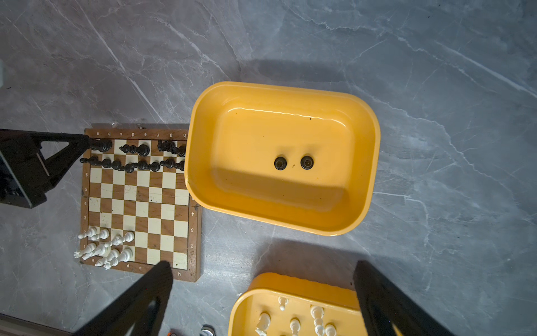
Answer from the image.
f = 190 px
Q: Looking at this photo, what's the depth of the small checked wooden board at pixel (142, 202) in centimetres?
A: 33
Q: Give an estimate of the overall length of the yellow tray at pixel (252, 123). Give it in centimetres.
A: 24
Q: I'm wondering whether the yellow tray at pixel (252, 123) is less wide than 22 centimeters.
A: Yes.
